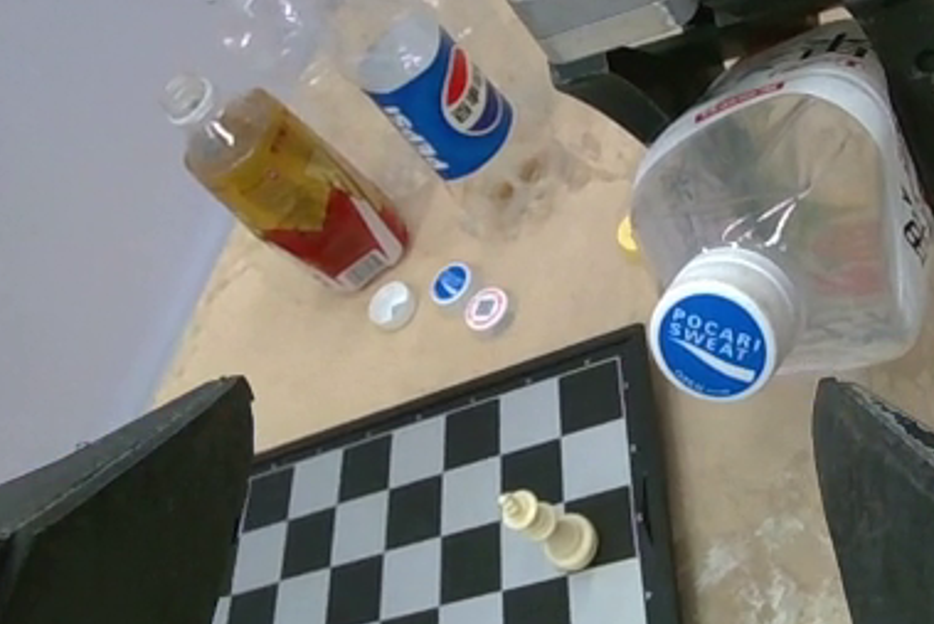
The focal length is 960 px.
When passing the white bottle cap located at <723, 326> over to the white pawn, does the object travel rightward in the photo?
no

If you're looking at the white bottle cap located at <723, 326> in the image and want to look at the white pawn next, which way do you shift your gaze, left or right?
left

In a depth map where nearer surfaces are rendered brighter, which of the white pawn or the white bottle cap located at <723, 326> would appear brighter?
the white bottle cap

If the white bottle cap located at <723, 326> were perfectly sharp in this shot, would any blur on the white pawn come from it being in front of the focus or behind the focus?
behind the focus

